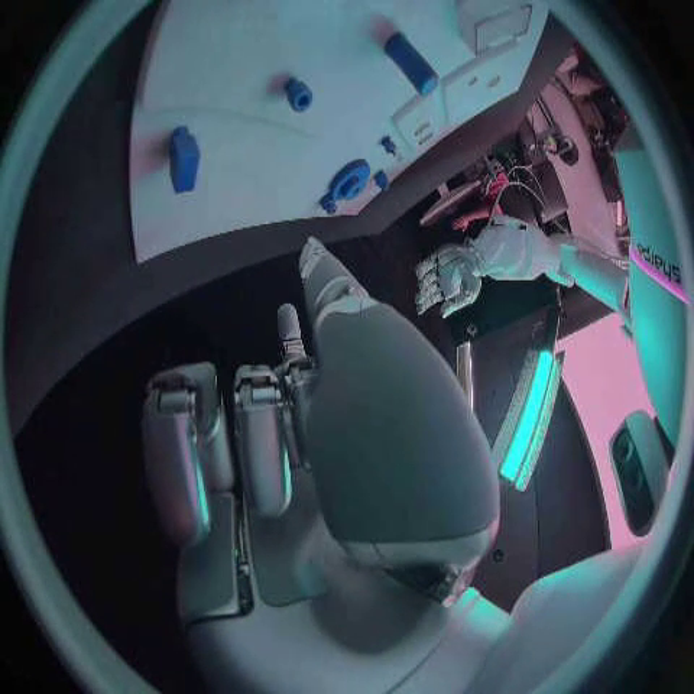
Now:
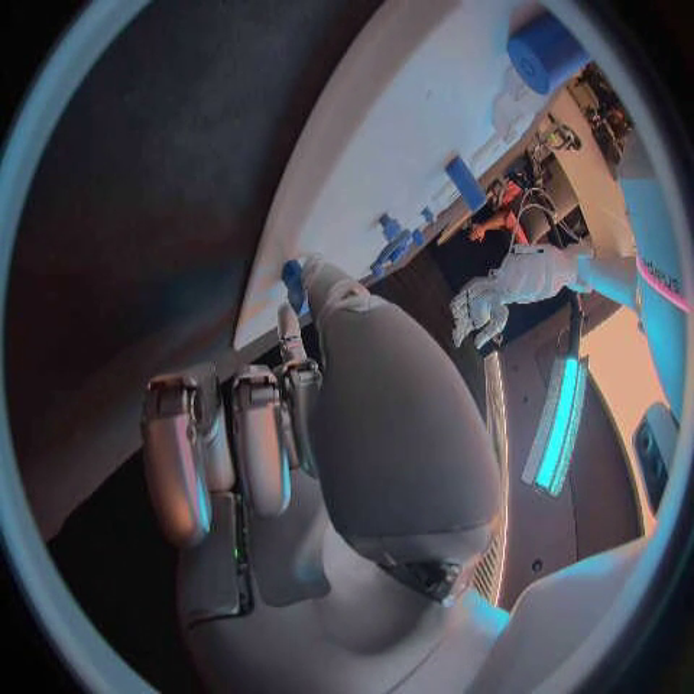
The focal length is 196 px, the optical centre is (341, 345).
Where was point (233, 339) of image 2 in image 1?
[133, 245]
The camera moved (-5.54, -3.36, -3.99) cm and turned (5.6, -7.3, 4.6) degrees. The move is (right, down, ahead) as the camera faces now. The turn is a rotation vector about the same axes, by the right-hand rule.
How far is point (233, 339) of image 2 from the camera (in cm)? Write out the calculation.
Same point in image 1: (133, 245)
Lens distortion: too large to triangulate
Depth by eye ≈ 15.5 cm
